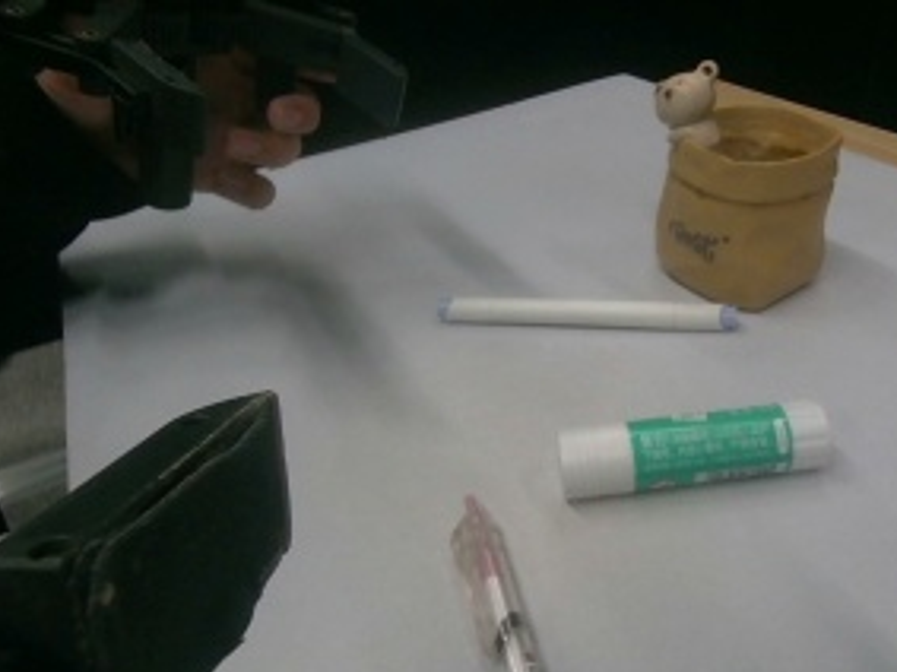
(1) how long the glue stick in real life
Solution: 4 inches
